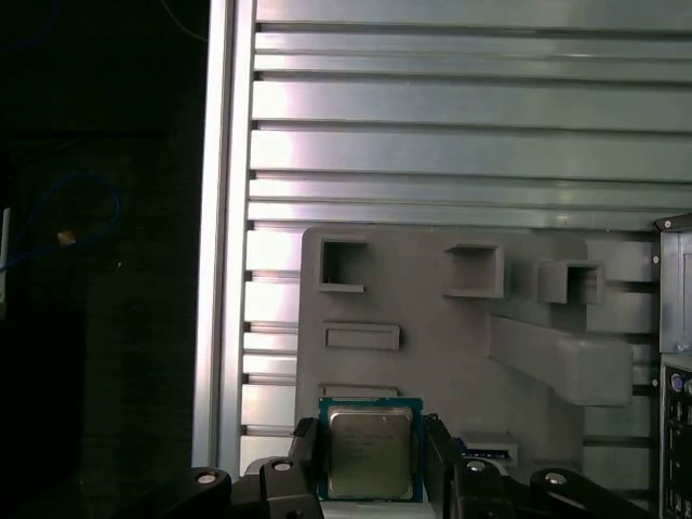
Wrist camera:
Q1. At what distance from the camera does point (182, 311) appear (cm)? Leave out the unit.
A1. 119.6

Q2. At what distance from the camera does the cpu located at (372, 455) appear (cm)? Leave out the unit.
A2. 14.8

Q3. At what distance from the camera does the slatted metal worktop located at (455, 142) appear (cm)? Leave out the unit.
A3. 33.5

Q4. At what distance from the camera does point (145, 460) appear (cm)? Leave out the unit.
A4. 117.6

Q5. At what distance from the camera does the mauve-grey tray located at (433, 357) appear (cm)? Leave out the unit.
A5. 32.3

Q6. At what distance from the camera does point (107, 278) appear (cm)? Leave out the unit.
A6. 120.5

Q7. In terms of depth, which comes first from the camera: point (15, 279) or point (527, 174)?
A7. point (527, 174)

Q8. Compute the norm of the vector from the mauve-grey tray located at (433, 357) to the cpu located at (372, 455). I need it in cm. Leave out the unit.
A8. 18.4

